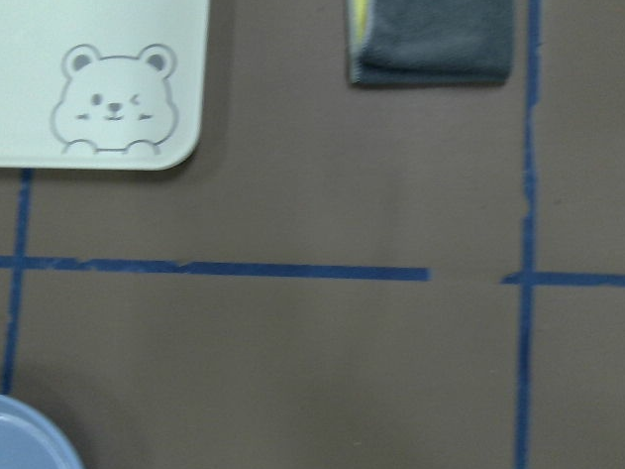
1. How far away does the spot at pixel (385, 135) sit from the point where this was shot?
The distance from the camera to the spot at pixel (385, 135) is 34.6cm.
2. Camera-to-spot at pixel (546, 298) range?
Seen from the camera, the spot at pixel (546, 298) lies at a depth of 32.9cm.
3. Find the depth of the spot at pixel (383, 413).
The distance between the lens and the spot at pixel (383, 413) is 33.1cm.
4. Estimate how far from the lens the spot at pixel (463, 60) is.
In camera coordinates, the spot at pixel (463, 60) has a depth of 33.8cm.
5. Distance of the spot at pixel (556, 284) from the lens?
In camera coordinates, the spot at pixel (556, 284) has a depth of 32.8cm.
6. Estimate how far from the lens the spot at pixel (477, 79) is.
The spot at pixel (477, 79) is at a depth of 34.2cm.
